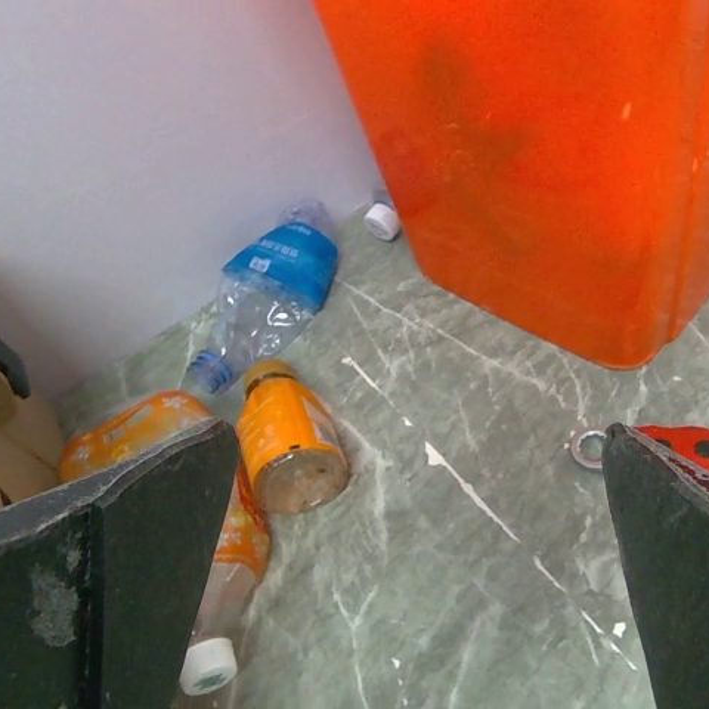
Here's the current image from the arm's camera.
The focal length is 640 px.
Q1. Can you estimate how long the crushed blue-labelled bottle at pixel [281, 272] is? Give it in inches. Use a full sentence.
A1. In the real world, the longest dimension of the crushed blue-labelled bottle at pixel [281, 272] is about 6.8 inches.

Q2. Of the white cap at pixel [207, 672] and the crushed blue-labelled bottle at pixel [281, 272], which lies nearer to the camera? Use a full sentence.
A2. For the white cap at pixel [207, 672] versus the crushed blue-labelled bottle at pixel [281, 272], closer to the camera is the white cap.

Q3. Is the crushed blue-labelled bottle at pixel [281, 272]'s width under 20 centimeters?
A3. Yes

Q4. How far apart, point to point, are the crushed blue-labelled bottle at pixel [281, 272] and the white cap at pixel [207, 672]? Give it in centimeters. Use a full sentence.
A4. Going straight from the crushed blue-labelled bottle at pixel [281, 272] to the white cap at pixel [207, 672] covers 32.0 centimeters.

